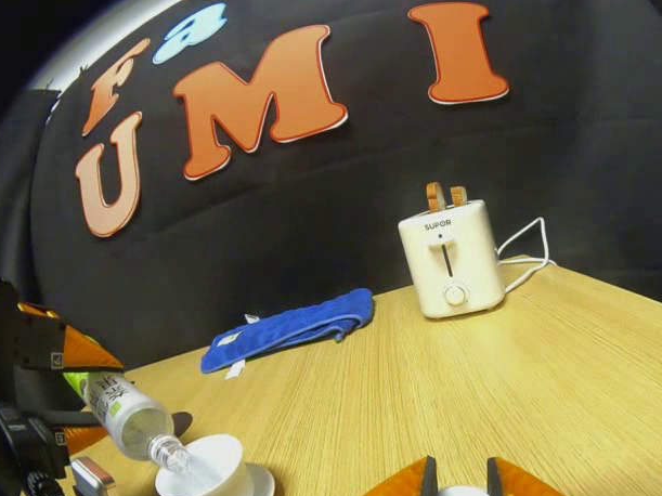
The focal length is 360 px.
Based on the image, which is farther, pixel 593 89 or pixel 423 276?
pixel 593 89

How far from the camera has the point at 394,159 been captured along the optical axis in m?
0.73

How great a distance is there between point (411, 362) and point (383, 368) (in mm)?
37

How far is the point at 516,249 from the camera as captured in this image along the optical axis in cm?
73.3

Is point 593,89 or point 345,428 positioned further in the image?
point 593,89

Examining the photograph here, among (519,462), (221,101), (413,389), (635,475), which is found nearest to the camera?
(635,475)

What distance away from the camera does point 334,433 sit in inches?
11.17

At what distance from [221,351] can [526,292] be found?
60.8 cm

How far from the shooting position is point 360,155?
2.424 feet

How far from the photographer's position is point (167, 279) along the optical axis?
85.4 centimetres

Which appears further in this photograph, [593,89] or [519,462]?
[593,89]

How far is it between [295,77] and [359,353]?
0.68m

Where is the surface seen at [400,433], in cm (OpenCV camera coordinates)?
(4.8, 17.3, 24.6)

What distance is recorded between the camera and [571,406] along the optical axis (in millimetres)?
186

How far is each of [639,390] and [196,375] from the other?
0.73 m

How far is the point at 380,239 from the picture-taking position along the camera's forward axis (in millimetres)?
771

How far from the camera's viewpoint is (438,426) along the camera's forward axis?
9.30 inches

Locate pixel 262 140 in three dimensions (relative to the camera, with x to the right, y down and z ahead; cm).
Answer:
(-17.2, -27.8, 75.9)

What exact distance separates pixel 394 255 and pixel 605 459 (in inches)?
26.22

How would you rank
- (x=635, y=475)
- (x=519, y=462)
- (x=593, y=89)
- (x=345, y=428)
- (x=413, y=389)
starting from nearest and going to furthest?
(x=635, y=475) → (x=519, y=462) → (x=345, y=428) → (x=413, y=389) → (x=593, y=89)

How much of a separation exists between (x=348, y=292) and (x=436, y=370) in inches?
18.75

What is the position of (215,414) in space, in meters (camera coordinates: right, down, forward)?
(-0.184, 0.244, 0.426)

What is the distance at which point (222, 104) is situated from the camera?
0.75 meters
